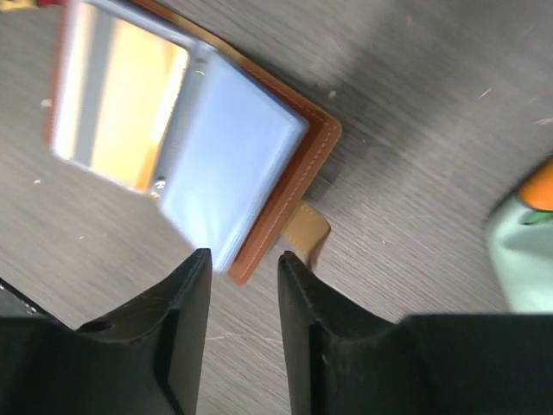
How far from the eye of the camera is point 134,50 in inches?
6.78

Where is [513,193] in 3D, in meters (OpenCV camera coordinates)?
(0.106, -0.006, 0.174)

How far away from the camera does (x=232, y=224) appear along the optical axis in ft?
0.610

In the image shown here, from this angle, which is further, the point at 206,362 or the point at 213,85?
the point at 206,362

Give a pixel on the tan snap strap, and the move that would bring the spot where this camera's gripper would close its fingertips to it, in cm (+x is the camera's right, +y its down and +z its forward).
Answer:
[306,229], offset (2.9, -0.8, 4.8)

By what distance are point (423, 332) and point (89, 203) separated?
25.3cm

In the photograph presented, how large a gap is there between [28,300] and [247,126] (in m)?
0.286

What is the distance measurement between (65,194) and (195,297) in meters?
0.186

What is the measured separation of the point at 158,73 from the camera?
0.579 feet

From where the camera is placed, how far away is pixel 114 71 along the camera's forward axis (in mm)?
178

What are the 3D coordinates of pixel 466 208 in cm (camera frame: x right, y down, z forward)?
(8.9, 0.1, 18.3)

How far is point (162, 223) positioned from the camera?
0.775 feet

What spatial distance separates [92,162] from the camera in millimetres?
206

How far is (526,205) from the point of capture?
0.165 metres

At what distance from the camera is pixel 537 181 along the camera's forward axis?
0.535 ft

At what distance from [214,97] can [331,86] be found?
0.054m

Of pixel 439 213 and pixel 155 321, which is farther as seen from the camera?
pixel 439 213

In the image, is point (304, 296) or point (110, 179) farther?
point (110, 179)
